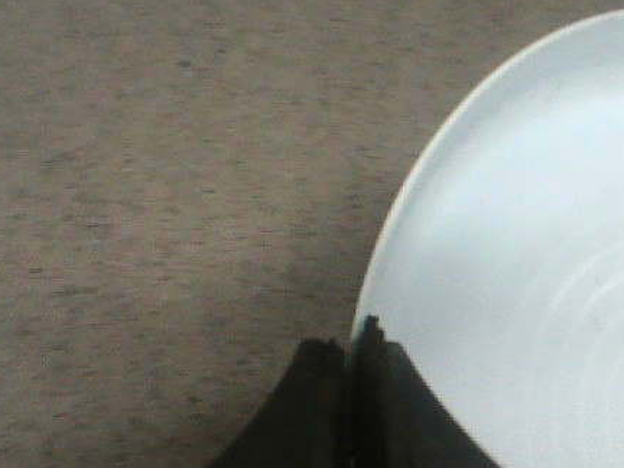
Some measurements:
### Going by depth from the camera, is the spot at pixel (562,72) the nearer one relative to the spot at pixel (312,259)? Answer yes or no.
Yes

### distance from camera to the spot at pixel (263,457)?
Around 82 mm

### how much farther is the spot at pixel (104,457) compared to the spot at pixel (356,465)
Around 166 mm

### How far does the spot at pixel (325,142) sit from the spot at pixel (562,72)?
Around 184 mm

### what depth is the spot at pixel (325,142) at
Around 343 mm

